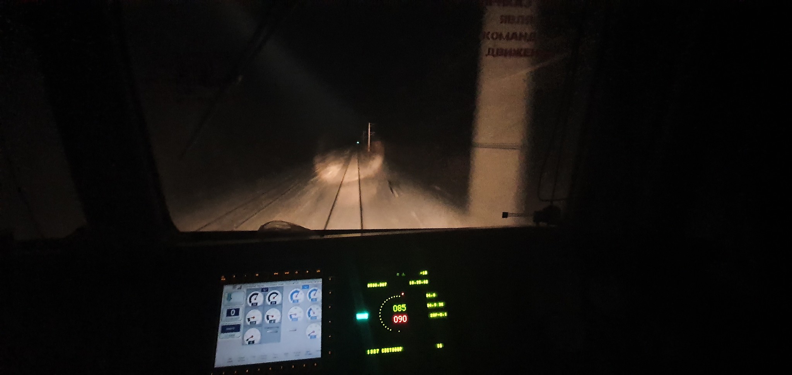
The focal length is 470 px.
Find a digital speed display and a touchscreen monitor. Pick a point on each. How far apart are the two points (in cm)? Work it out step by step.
Digital speed display: at (402, 313), depth ≈ 98.2 cm
Touchscreen monitor: at (269, 322), depth ≈ 94.6 cm
Offset across the image ≈ 26.8 cm
Depth offset = 98.2 − 94.6 = 3.6 cm
Distance = √(offset across the image² + depth offset²) = √(26.8² + 3.6²) = 27.0 cm
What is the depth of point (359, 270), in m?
1.002
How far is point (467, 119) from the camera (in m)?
1.300
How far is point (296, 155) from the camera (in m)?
1.338
